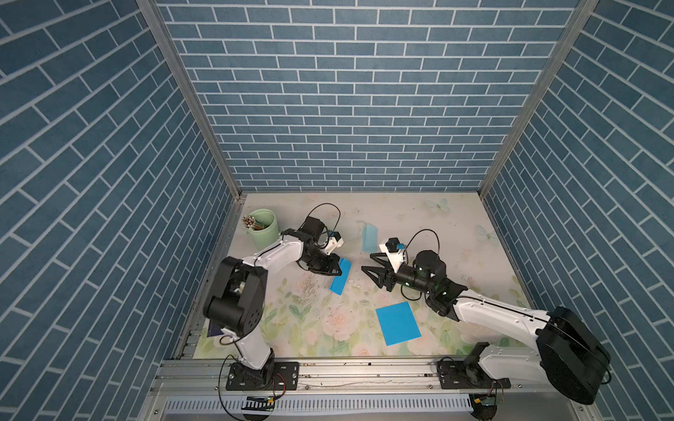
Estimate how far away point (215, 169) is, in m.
1.097
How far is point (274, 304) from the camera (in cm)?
89.1
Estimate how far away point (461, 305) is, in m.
0.584
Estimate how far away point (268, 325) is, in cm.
84.8
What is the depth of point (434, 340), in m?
0.819
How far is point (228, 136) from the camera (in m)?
1.038
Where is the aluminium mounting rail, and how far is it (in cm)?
(403, 374), 76.0 cm
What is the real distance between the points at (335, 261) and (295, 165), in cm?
53.7
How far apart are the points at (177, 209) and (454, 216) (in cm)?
107.1
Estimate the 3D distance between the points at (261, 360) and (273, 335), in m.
0.194
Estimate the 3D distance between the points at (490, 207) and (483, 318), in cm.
82.1
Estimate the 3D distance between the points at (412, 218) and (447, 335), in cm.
49.9
